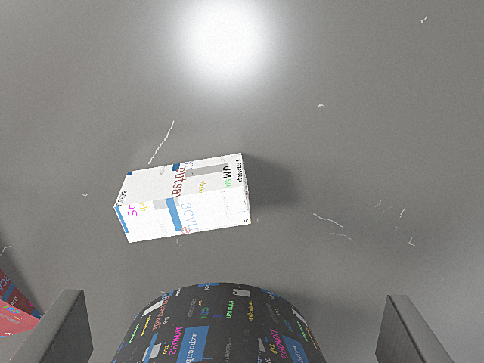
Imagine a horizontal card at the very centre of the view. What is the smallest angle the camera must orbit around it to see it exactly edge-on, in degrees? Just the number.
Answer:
57
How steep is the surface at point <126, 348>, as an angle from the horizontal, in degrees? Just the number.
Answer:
77
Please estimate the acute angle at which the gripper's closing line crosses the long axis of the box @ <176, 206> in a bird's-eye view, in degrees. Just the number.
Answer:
11
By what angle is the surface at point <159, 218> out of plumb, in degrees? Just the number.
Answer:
90
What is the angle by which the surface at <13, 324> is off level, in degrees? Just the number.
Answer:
18
